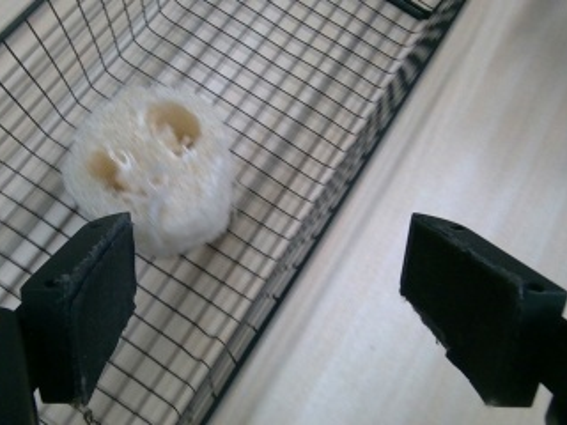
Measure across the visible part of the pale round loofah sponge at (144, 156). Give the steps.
Physical size ≈ 6.3 cm
Edges: (90, 117), (227, 216)
Size in the image = √((227 - 90)² + (216 - 117)²) = 169 px
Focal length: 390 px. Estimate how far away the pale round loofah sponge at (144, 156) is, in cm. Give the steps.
Distance from the camera = focal length × physical size / size in the image = 390 × 6.3 / 169 = 14.5 cm
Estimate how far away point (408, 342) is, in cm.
21.2
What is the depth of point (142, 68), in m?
0.237
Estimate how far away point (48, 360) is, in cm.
6.6
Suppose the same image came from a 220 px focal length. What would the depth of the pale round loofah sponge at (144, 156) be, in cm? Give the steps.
Distance from the camera = focal length × physical size / size in the image = 220 × 6.3 / 169 = 8.2 cm
